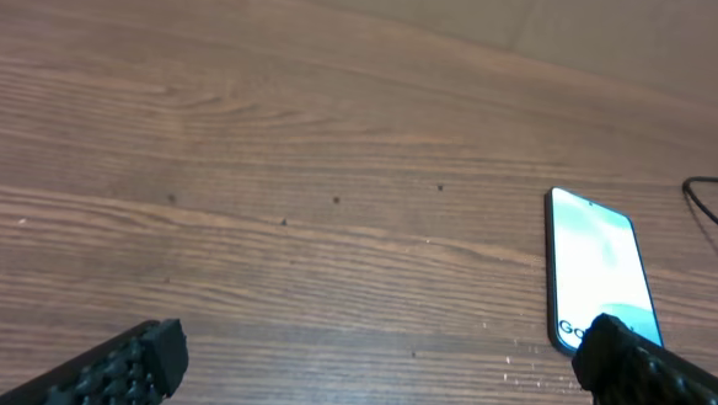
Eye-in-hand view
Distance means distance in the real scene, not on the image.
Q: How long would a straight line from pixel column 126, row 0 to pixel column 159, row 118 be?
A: 19.4 centimeters.
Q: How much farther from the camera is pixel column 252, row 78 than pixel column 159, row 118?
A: 6.7 centimeters.
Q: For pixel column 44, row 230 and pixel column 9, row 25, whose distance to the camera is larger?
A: Pixel column 9, row 25.
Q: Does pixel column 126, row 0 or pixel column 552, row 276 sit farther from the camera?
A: Pixel column 126, row 0.
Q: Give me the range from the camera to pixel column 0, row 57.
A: 29.3 centimeters.
